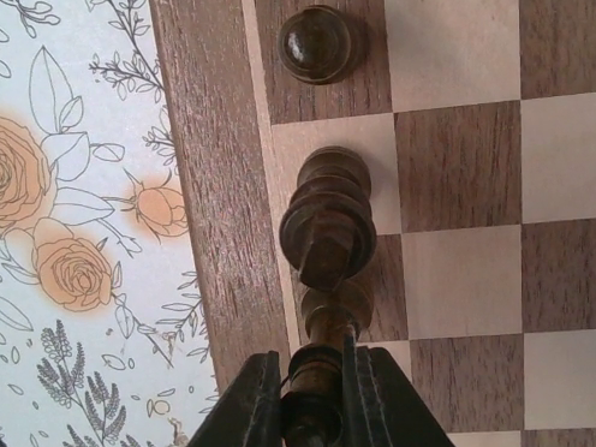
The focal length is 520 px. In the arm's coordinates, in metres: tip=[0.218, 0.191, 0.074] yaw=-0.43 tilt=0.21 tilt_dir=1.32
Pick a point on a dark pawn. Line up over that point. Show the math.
Dark pawn: pixel (323, 48)
Spot straight below the gripper: (320, 380)
Offset right in the picture ≈ 0.002 m
Offset up in the picture ≈ 0.059 m
Picture right, in the arm's axes = (cos(yaw), sin(yaw)) = (cos(-0.43), sin(-0.43)) = (0.909, -0.417)
Picture up, in the arm's axes = (-sin(yaw), cos(yaw)) = (0.417, 0.909)
Move = offset right × picture right + offset up × picture up = 0.002 × (0.909, -0.417) + 0.059 × (0.417, 0.909) = (0.026, 0.053) m
Goal = tip + move = (0.218, 0.191) + (0.026, 0.053) = (0.244, 0.244) m
Length of the move = √(0.026² + 0.053²) = 0.059 m
Lined up already (within 0.02 m)? 0.059 ≥ 0.02, so no
